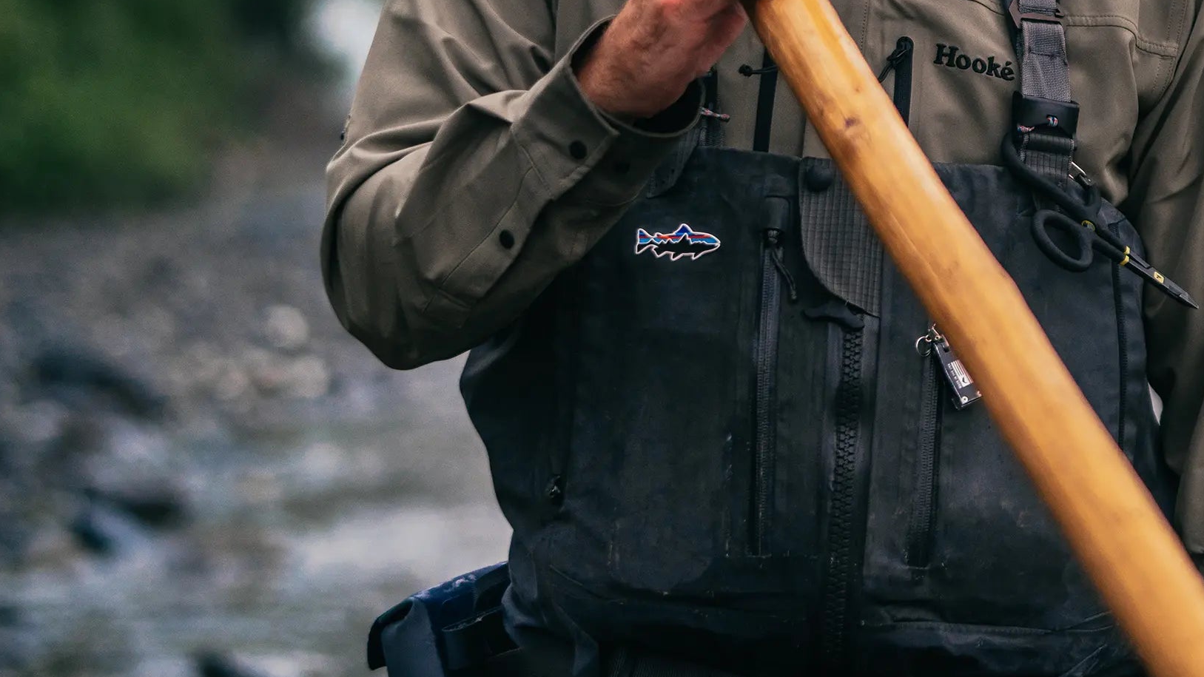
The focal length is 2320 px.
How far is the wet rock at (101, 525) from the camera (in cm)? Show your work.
Edges: (82, 507), (133, 548)
Real size ~ 25.3 cm
Apparent size = sqrt((133 - 82)**2 + (548 - 507)**2) = 65 px
Distance from the camera = focal length * real size / apparent size = 2320 * 25.3 / 65 = 903.0 cm
